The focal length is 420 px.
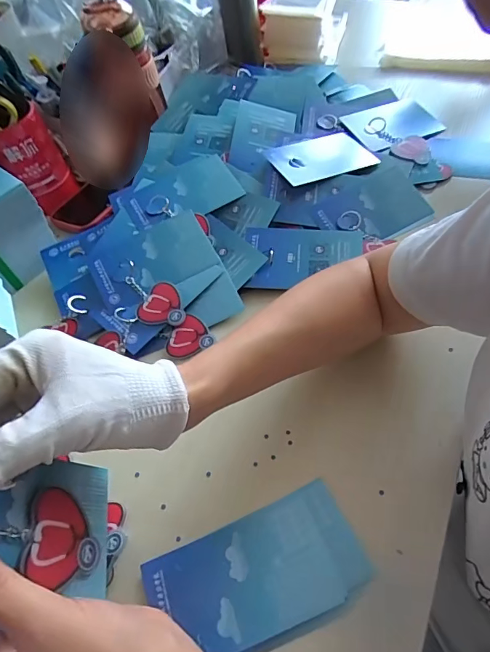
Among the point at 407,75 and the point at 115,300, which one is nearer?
the point at 115,300

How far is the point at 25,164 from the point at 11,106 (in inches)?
2.76

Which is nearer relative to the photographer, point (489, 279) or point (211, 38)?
point (489, 279)

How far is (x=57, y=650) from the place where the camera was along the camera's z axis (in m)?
0.167

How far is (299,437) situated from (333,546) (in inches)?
3.66

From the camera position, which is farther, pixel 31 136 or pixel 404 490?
pixel 31 136

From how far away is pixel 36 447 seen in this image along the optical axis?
0.191m

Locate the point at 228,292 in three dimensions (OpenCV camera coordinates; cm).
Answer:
(-1.7, -3.6, 46.5)

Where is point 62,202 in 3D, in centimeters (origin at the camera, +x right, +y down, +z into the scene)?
(-26.5, -17.9, 63.4)

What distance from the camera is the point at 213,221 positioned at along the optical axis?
0.508 m

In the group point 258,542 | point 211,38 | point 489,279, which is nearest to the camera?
point 489,279

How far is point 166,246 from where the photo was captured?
492 mm

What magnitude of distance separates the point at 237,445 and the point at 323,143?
42.8 centimetres

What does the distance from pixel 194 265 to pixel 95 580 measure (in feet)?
1.067

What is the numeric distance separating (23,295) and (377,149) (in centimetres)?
50.1

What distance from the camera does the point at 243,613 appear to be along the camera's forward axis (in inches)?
11.35

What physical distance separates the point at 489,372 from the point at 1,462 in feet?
0.956

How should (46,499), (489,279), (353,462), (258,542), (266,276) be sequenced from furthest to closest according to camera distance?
(266,276) → (353,462) → (258,542) → (489,279) → (46,499)

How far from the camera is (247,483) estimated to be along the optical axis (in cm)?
35.1

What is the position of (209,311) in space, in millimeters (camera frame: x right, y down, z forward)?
(-38, -15, 456)

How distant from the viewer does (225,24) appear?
0.815 metres

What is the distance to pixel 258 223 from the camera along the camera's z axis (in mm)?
501

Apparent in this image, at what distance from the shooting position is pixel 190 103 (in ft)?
2.078
